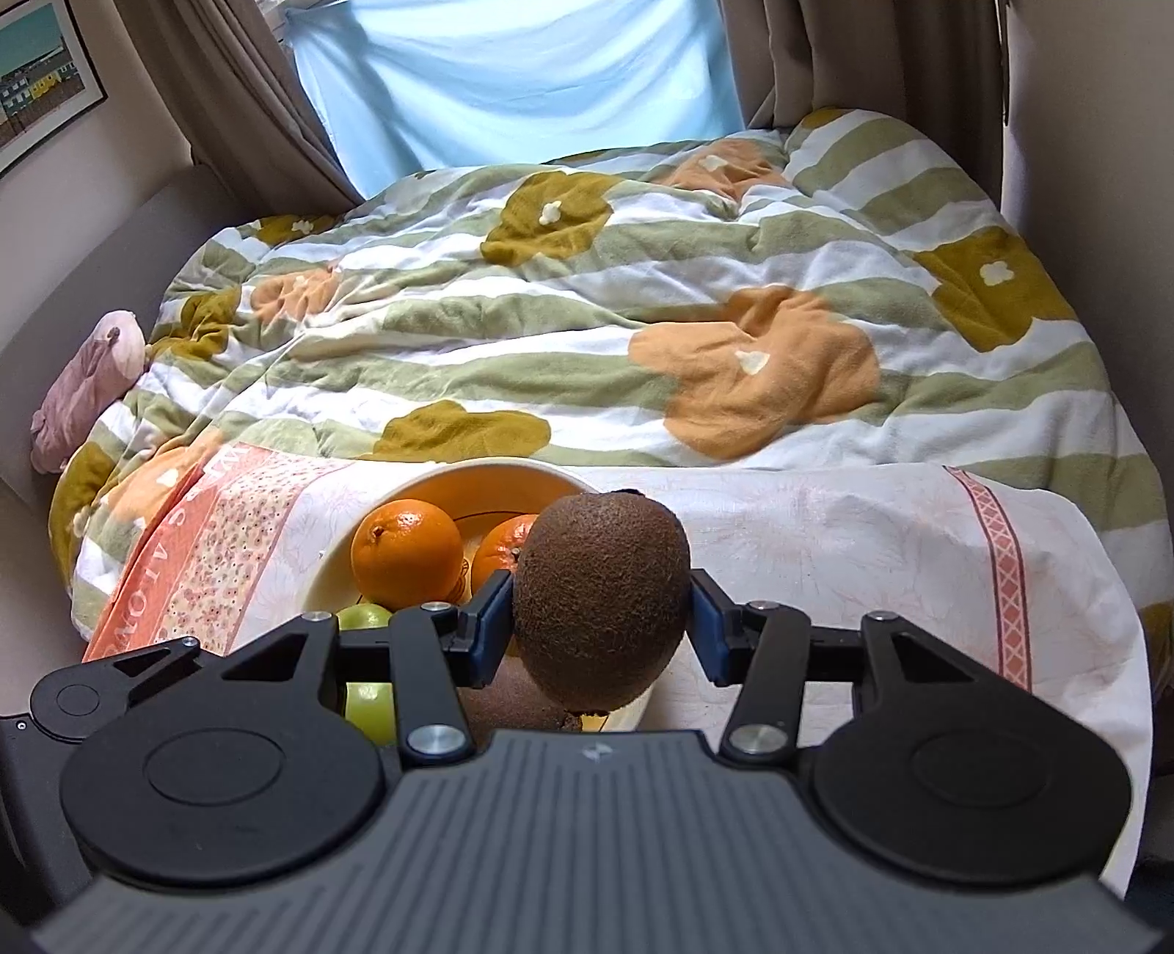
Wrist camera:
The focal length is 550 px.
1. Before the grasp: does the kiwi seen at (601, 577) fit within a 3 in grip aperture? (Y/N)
Y
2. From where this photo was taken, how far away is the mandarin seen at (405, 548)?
10.1 in
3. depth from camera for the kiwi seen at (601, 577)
4.6 in
